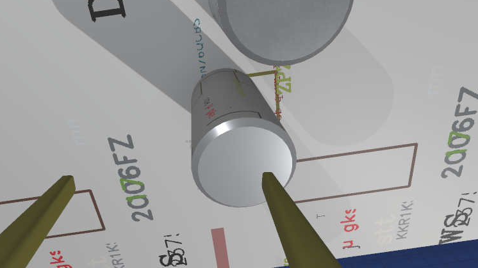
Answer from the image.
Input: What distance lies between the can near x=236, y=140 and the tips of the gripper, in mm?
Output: 65
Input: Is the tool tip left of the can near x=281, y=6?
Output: Yes
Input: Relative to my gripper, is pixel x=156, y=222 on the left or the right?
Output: left
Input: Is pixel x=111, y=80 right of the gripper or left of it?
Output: left
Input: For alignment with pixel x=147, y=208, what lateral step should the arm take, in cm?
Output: 4.9 left
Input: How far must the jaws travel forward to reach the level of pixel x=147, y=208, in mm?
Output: 180
